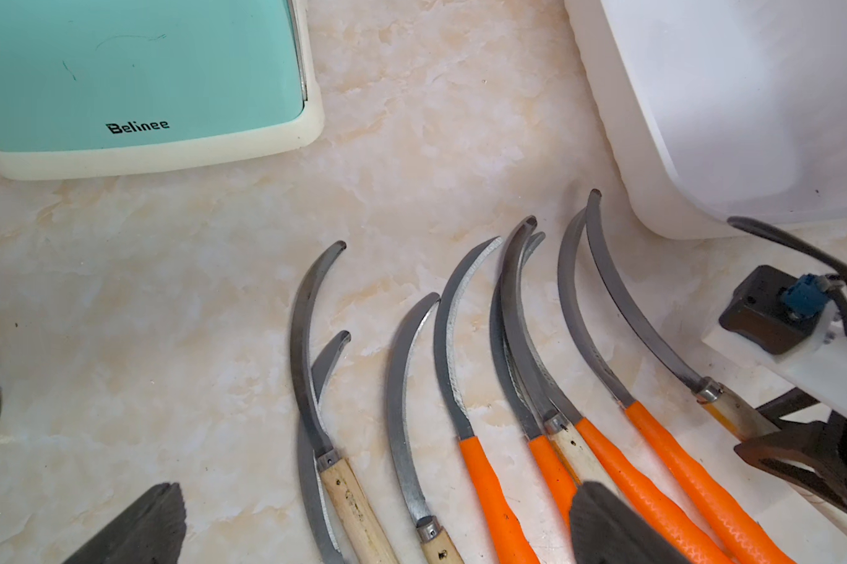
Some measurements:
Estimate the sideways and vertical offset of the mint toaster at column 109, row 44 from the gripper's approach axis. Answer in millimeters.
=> Left: 158 mm / up: 91 mm.
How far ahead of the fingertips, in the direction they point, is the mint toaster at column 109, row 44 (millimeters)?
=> 220 mm.
